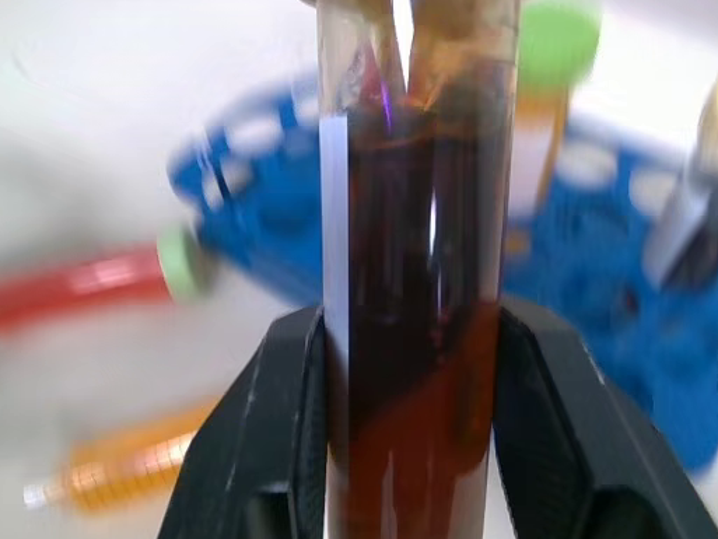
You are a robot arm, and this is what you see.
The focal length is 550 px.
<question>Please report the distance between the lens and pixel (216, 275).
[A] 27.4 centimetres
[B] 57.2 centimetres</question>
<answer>A</answer>
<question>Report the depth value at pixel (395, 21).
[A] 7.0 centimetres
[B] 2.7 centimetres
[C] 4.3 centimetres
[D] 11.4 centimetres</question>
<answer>A</answer>
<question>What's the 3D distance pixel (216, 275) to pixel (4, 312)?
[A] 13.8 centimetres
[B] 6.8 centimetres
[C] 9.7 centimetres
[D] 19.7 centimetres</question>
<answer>C</answer>
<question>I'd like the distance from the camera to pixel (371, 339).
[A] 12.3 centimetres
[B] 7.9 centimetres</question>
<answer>B</answer>
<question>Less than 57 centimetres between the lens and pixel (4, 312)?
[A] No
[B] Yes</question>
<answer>B</answer>
